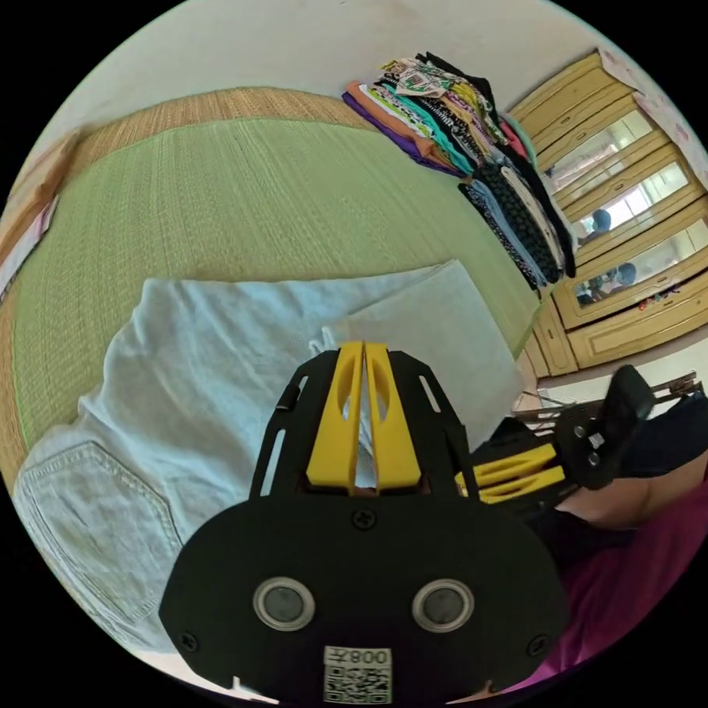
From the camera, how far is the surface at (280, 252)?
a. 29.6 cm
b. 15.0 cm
a
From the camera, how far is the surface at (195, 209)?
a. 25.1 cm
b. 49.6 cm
a
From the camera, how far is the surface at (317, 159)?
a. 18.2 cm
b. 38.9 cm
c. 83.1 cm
b
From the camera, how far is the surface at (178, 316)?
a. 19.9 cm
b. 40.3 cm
a
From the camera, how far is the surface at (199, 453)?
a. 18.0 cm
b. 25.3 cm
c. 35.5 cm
a
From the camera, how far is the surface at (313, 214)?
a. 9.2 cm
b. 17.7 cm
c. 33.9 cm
c
